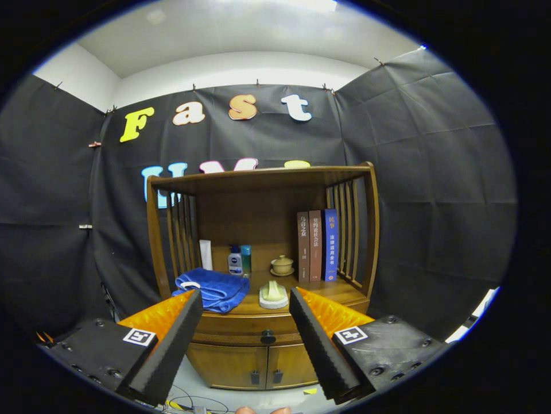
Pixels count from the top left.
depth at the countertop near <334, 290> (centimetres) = 49.7
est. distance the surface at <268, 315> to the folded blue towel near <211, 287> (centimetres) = 17.5
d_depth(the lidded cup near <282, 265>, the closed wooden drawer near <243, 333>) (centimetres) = 27.1
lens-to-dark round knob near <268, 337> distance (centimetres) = 36.0
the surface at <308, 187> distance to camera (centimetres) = 73.4
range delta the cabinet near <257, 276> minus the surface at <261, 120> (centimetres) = -43.8
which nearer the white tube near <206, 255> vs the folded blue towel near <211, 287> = folded blue towel
